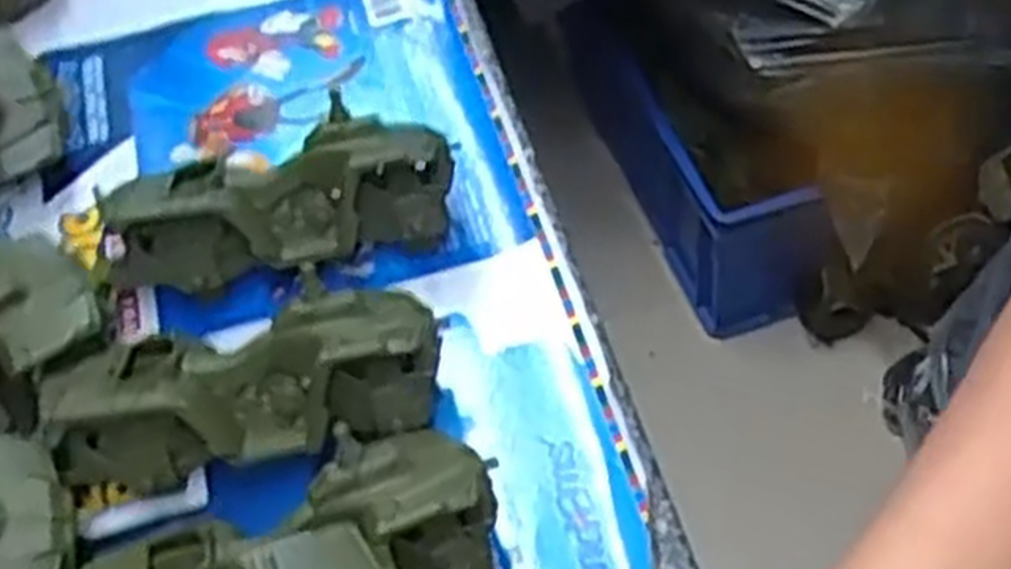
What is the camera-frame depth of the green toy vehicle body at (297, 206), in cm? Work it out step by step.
Edge pixels: (102, 231), (452, 156)
Physical span parallel to the image plane ≈ 18.9 cm
Span in pixels = √((452 − 102)² + (231 − 156)²) = 358 px
Focal length ≈ 1240 px
Depth = focal length × physical span ÷ span in pixels = 1240 × 18.9 ÷ 358 = 65.5 cm
